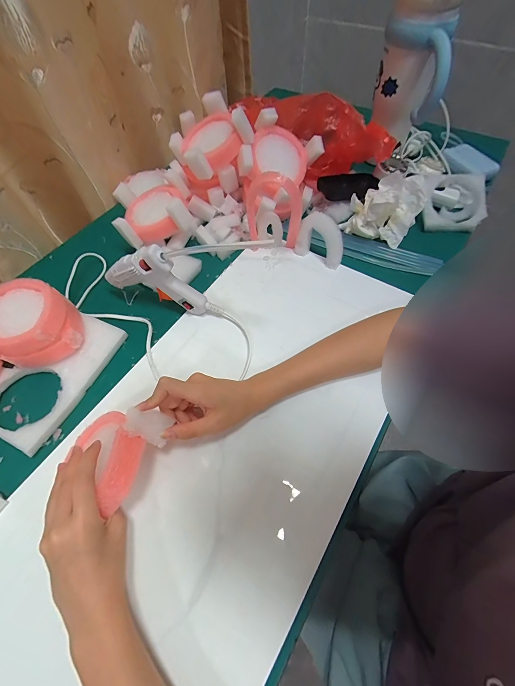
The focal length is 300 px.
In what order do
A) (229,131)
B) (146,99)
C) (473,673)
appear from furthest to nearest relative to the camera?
(146,99)
(229,131)
(473,673)

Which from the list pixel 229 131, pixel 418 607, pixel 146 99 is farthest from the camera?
pixel 146 99

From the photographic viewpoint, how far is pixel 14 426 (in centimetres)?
36.7

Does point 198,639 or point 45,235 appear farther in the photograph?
point 45,235

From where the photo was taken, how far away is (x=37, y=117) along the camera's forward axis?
1.498ft

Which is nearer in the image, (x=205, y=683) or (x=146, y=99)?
(x=205, y=683)

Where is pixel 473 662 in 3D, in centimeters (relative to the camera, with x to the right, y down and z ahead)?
(15.8, 23.3, 22.0)

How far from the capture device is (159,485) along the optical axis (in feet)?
1.039

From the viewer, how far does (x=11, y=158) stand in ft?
1.593

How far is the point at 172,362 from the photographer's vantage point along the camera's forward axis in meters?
0.400

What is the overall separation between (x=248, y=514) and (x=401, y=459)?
0.276 metres

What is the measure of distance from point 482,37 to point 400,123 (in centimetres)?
50.9

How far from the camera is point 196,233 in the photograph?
50.7 cm

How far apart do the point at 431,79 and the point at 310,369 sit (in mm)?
517

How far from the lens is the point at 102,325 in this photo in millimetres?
421

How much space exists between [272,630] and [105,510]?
18.0 centimetres

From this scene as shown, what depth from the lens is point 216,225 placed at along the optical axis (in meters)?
0.498

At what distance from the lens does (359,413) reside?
36.0cm

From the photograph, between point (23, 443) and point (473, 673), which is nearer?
point (473, 673)

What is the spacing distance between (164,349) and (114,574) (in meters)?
0.243

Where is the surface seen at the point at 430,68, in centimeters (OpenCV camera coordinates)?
(26.3, -41.8, 45.9)

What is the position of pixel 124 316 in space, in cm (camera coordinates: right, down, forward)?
(-19.5, -3.9, 44.4)

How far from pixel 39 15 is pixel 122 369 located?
1.527 ft
